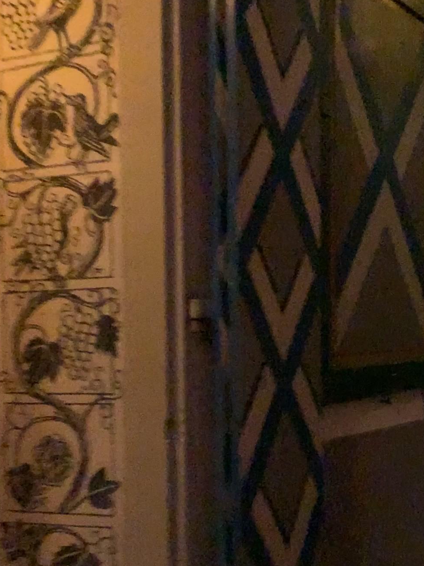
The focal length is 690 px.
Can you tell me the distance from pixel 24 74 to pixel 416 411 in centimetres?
177

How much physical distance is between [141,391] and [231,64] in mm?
832

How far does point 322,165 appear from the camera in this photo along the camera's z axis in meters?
2.07

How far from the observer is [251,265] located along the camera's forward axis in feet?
5.57

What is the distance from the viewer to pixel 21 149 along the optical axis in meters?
1.93

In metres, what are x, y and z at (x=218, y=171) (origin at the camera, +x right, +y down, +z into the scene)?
(0.02, -0.27, 1.70)

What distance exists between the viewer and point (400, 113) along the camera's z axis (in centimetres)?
254

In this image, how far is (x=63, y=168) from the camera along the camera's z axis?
188 cm

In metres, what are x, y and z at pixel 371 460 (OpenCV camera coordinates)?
(0.54, 0.60, 2.30)

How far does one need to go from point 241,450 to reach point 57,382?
1.79ft

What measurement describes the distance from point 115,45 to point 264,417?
1037 mm

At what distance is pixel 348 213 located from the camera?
87.5 inches

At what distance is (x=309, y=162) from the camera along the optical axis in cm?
194

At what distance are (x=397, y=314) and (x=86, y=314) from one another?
1169 millimetres

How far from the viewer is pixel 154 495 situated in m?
1.68

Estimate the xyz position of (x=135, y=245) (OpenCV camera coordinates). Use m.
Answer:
(-0.19, -0.09, 1.74)

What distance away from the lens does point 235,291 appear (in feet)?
5.46

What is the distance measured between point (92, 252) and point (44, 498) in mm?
677
